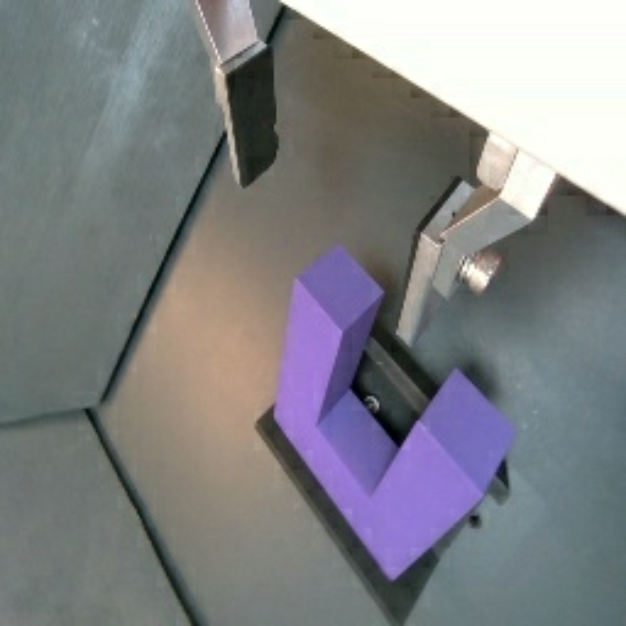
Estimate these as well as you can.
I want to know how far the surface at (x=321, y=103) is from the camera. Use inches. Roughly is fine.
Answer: Estimated at 11 in.
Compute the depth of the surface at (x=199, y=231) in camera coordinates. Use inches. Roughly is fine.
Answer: It's about 13 in away.
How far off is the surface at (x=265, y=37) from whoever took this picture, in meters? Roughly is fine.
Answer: It's 0.29 m away.
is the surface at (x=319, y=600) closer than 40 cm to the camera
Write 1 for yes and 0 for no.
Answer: 1
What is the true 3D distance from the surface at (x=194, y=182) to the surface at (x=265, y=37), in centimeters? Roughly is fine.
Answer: 10 cm
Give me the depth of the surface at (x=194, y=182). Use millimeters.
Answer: 312 mm.
